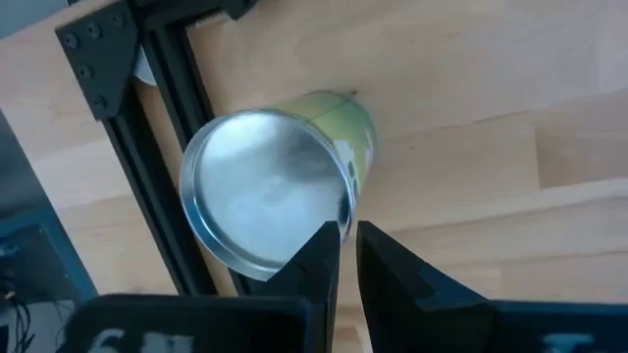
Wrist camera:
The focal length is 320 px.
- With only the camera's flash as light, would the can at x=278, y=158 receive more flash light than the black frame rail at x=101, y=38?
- Yes
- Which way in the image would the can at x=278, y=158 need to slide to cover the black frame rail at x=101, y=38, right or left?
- Left
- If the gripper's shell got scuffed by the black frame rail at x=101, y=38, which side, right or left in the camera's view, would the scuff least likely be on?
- Right
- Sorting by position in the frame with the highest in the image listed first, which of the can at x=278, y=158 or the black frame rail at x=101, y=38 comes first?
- The black frame rail
